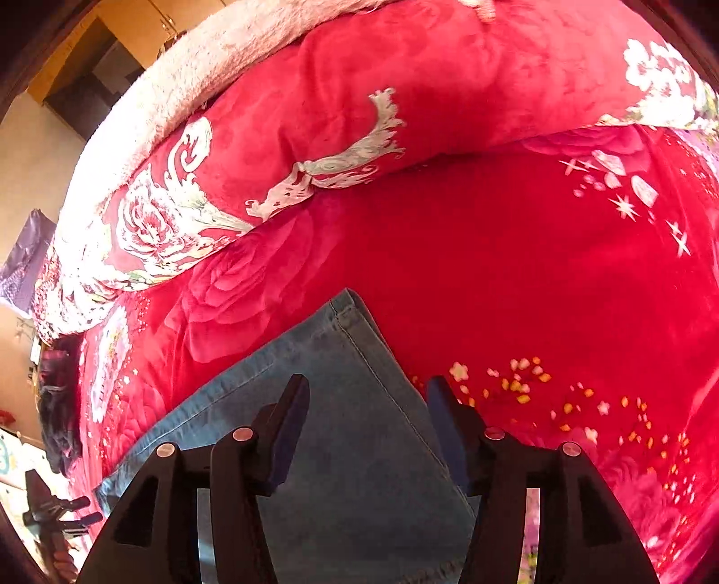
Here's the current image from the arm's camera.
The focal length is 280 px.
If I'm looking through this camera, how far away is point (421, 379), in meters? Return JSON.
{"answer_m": 0.156}
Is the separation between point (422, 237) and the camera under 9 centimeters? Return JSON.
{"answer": false}
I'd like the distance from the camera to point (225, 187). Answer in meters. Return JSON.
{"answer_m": 0.182}
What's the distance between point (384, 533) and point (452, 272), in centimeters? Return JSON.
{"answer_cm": 16.8}
